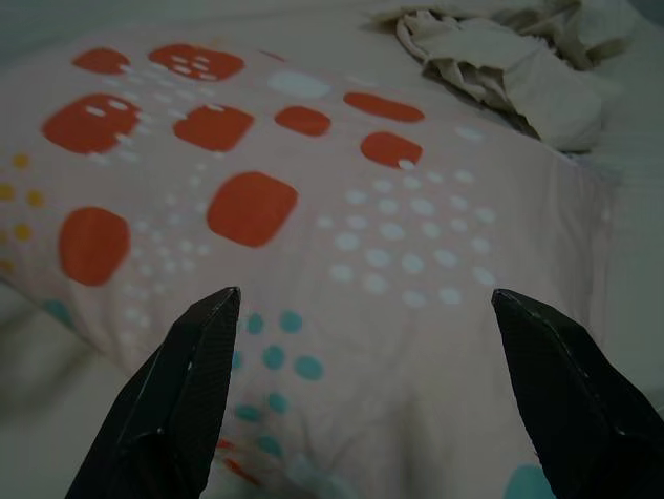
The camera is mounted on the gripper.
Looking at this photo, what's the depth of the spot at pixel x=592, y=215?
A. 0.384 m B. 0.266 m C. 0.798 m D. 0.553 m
A
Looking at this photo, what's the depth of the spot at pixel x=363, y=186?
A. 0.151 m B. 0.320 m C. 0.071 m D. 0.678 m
B
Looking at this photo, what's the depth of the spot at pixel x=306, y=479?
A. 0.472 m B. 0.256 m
B
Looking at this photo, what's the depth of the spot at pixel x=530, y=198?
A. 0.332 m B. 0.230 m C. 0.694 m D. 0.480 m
A
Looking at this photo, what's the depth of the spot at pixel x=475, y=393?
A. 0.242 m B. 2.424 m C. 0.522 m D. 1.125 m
A
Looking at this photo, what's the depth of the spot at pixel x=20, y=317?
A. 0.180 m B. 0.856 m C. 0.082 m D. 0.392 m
D
